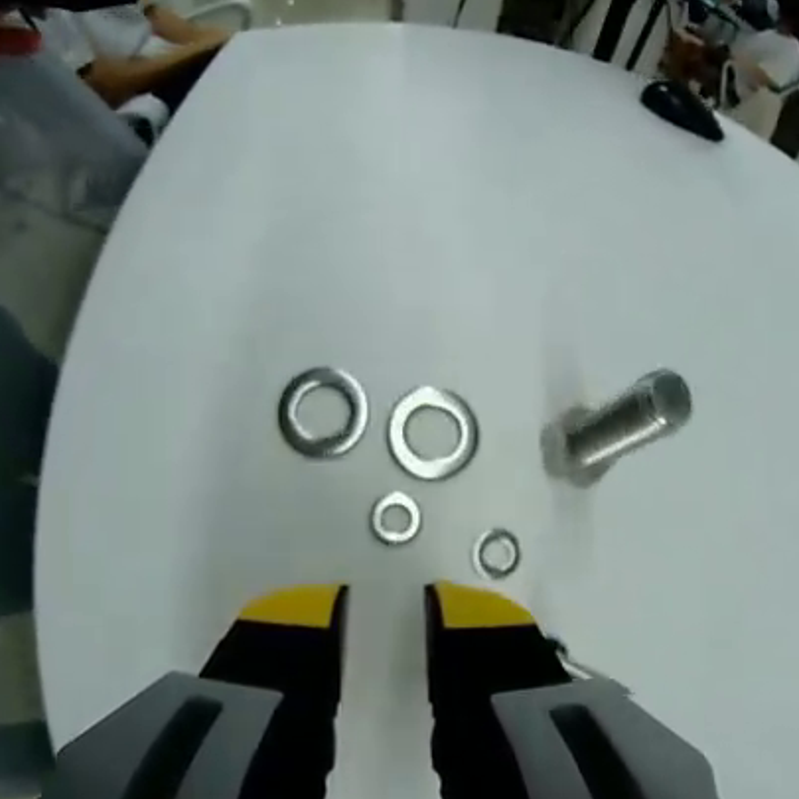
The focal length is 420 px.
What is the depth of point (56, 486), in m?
0.148
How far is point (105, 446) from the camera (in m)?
0.154
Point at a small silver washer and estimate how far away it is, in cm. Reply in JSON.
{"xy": [399, 502], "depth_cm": 14.8}
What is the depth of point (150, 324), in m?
0.173
